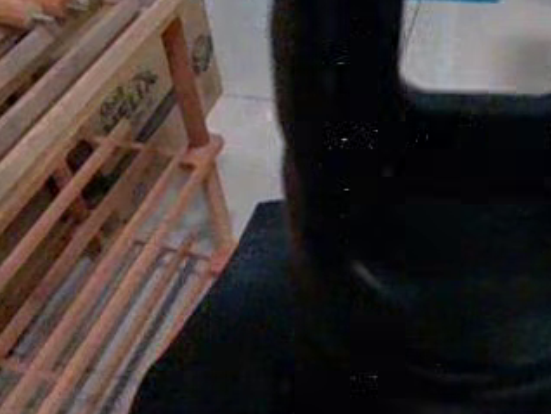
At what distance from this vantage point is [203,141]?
28.75 inches

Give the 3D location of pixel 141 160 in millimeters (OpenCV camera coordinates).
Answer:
(-138, -49, 762)

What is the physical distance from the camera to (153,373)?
0.210 feet

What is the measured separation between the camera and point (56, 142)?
486 mm

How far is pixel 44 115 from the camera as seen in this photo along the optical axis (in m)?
0.502

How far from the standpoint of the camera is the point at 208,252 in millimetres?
882

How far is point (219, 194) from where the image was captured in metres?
0.784

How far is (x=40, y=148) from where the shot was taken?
1.541 ft

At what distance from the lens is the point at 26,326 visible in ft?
2.195

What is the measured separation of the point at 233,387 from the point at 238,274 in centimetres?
1.3

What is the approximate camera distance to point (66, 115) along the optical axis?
495 millimetres

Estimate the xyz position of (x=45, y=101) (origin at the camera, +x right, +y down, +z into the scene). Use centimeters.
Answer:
(-15.8, -7.4, 50.9)

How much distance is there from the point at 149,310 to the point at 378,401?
0.803 m

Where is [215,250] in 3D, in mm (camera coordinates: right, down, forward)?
(-66, 50, 832)
